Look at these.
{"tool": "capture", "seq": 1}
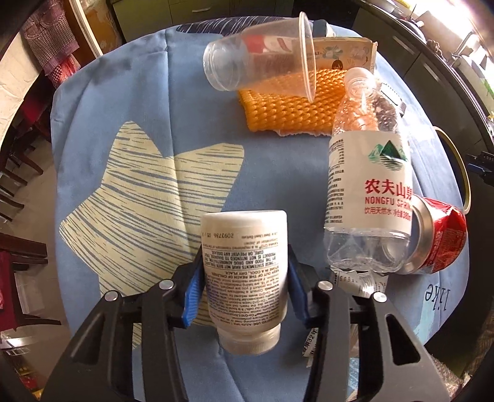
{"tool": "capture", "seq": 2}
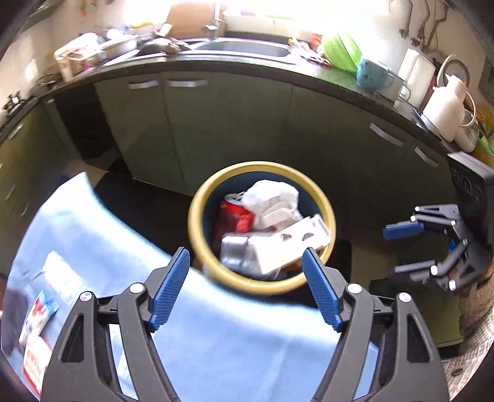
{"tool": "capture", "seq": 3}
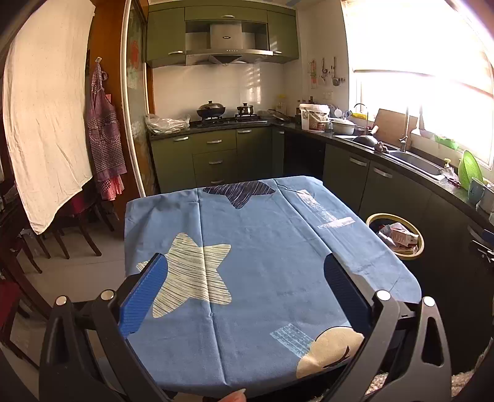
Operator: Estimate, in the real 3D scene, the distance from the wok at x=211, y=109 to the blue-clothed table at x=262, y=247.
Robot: Approx. 1801 millimetres.
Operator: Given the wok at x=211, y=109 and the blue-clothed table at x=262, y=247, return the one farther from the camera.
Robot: The wok.
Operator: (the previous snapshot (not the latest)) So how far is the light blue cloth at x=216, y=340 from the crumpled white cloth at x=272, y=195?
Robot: Approx. 225 millimetres.
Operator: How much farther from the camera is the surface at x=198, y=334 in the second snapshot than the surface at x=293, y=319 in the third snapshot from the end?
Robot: 28 millimetres.
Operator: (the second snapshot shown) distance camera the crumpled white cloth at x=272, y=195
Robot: Approx. 304 millimetres.
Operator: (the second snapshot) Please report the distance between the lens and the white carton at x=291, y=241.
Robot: Approx. 276 millimetres.
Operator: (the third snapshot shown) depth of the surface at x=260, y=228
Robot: Approx. 460 millimetres.
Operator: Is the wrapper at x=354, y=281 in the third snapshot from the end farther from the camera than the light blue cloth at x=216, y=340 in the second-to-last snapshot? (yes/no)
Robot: No.
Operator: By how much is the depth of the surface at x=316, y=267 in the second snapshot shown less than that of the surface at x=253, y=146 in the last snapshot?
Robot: 1869 millimetres.
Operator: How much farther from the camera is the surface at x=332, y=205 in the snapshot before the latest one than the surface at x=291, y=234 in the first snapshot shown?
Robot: 589 millimetres.
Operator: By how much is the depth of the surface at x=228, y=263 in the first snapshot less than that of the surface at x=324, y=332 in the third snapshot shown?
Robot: 138 millimetres.
